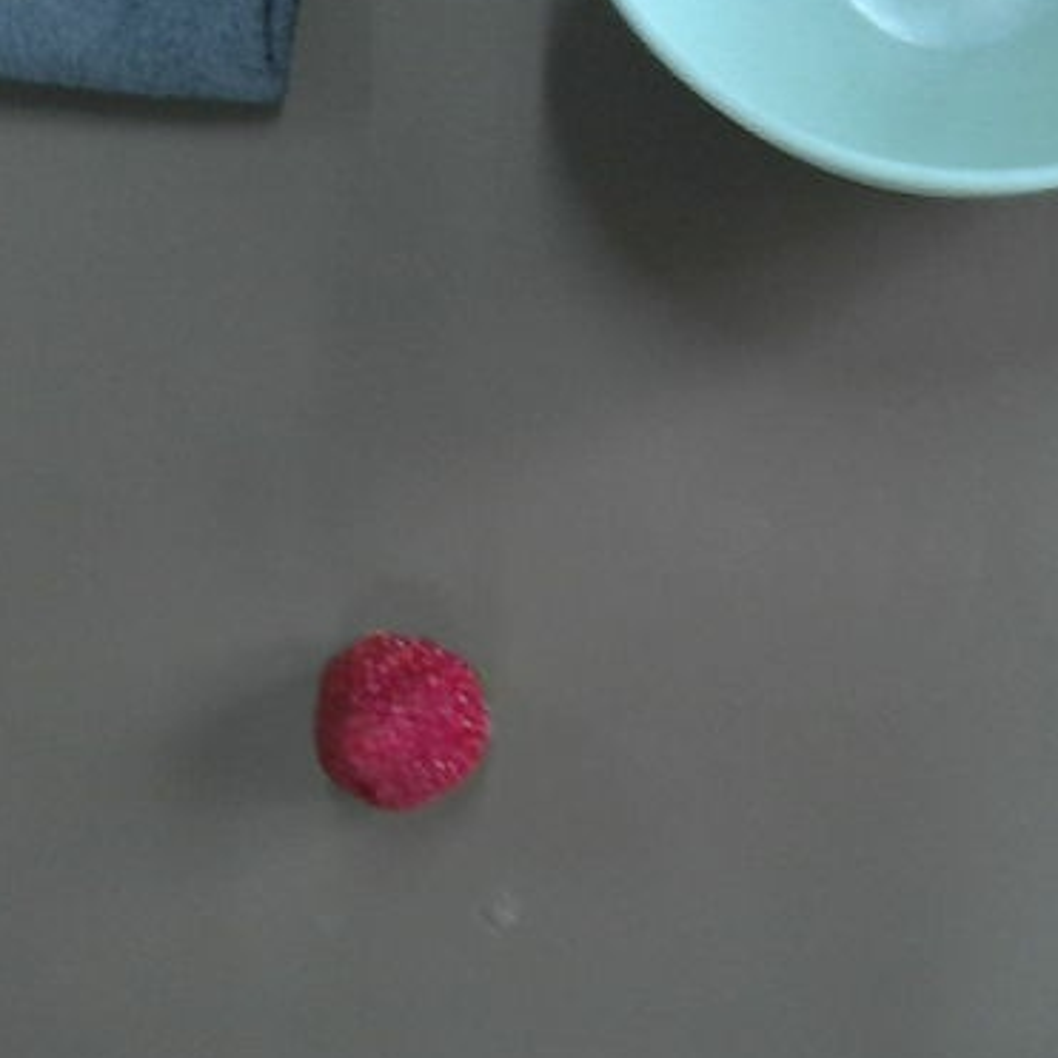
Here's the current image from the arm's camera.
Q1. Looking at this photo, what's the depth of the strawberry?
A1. 23.0 centimeters

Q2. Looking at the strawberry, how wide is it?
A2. 3.1 centimeters

